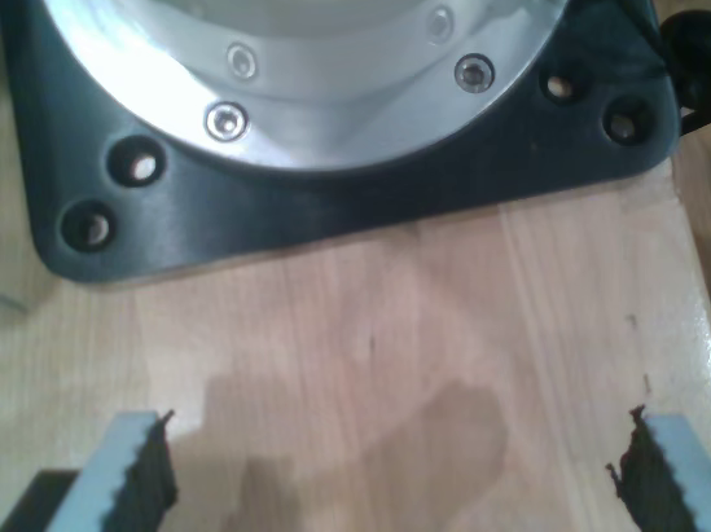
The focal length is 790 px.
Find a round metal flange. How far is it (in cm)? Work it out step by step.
Location: (358, 97)
Edge pixels: (66, 41), (547, 41)
Apparent span = 547 - 66 = 481 px
Real span ≈ 10.2 cm
Distance = focal length · real span / apparent span = 790 · 10.2 / 481 = 16.8 cm
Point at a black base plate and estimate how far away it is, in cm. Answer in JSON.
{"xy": [209, 209], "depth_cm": 17.6}
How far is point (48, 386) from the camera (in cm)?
17.4
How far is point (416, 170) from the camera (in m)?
0.18
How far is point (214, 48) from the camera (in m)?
0.16
